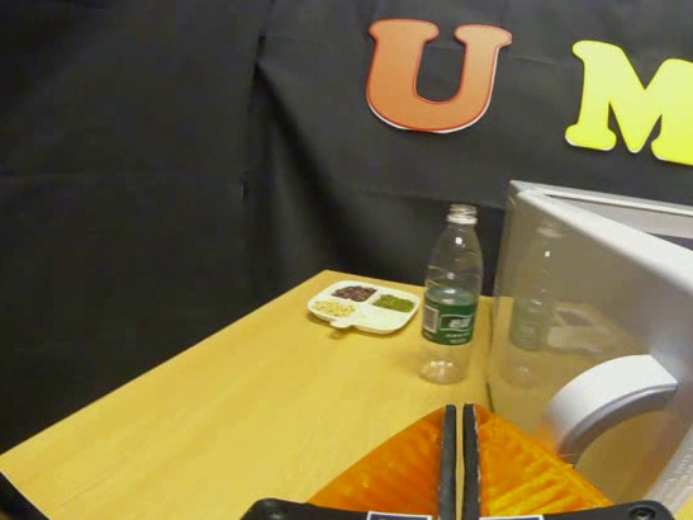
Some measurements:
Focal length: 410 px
From this vantage point, how far off is the curved handle at (603, 392) in centimeters? Format: JSON
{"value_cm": 10.7}
Distance of the spot at pixel (352, 387) from the lens in centimeters? Format: JSON
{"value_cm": 41.9}
What is the depth value of the wooden table at (202, 430) in centimeters? Format: JSON
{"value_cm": 32.5}
Which has the larger depth value, the white microwave oven at (682, 232) or the spot at pixel (322, 179)? Format: JSON
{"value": "spot at pixel (322, 179)"}
Guess how far the spot at pixel (426, 17) is from the lens. [centimeters] Format: JSON
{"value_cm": 74.9}
I'd like the distance from the camera to the spot at pixel (455, 368). [centimeters] Format: JSON
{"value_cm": 42.4}
How much depth separates the spot at pixel (172, 425) from the spot at pixel (373, 230) in centimeters? Format: JSON
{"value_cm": 54.3}
does the spot at pixel (679, 391) exceed 20 cm in distance from the camera
Format: JSON
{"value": false}
